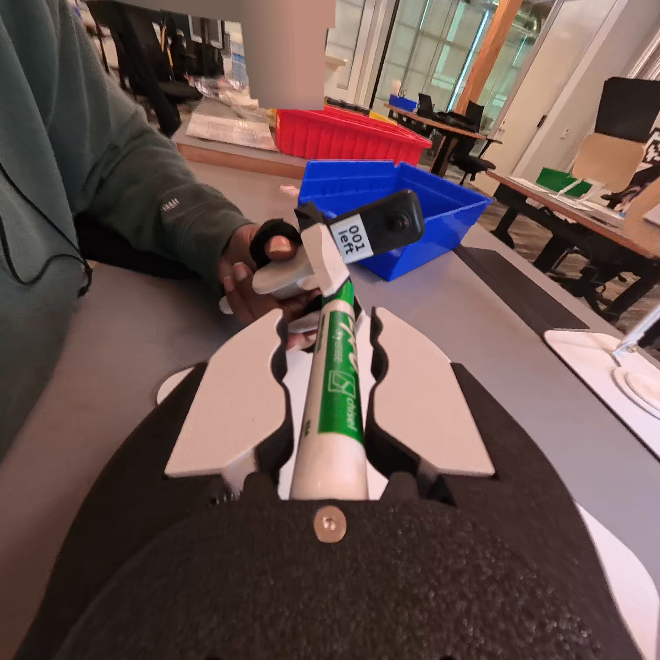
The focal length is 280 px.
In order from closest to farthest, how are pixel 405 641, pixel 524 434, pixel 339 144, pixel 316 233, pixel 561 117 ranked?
pixel 405 641, pixel 524 434, pixel 316 233, pixel 339 144, pixel 561 117

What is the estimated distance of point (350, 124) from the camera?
2.265 ft

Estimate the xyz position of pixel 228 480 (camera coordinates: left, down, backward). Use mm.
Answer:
(23, 34, -63)

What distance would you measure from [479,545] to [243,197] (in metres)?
0.590

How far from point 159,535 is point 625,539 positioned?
324 millimetres

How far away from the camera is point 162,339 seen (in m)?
0.248

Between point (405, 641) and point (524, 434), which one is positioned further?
point (524, 434)

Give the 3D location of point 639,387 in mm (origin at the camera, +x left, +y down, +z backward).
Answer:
(-380, 70, -340)

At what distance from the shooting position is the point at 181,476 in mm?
61

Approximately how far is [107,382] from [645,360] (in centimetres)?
65.9

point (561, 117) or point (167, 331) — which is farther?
point (561, 117)

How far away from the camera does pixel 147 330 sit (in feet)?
0.828

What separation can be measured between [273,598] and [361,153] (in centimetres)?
88.3

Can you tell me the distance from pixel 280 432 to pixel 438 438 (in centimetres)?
4.0

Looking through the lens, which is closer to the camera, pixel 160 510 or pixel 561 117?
pixel 160 510

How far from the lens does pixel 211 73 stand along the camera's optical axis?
9.063 feet

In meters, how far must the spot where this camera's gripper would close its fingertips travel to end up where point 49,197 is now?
0.252

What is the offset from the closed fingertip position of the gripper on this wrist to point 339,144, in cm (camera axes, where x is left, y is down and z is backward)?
(-2.5, -47.9, -58.2)

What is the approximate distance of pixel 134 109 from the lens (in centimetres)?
28.3

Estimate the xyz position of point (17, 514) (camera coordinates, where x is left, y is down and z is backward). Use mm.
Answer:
(165, 98, -147)

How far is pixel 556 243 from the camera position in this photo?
1.947 metres

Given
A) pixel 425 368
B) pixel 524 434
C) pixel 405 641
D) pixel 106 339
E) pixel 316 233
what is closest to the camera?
pixel 405 641

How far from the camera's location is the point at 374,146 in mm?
746

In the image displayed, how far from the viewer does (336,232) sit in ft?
0.859

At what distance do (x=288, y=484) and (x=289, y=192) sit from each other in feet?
1.884

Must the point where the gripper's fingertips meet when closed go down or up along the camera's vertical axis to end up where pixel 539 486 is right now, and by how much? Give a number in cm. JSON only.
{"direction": "down", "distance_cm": 4.2}

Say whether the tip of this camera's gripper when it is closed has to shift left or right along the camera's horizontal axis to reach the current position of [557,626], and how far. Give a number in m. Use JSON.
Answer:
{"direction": "right", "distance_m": 0.032}
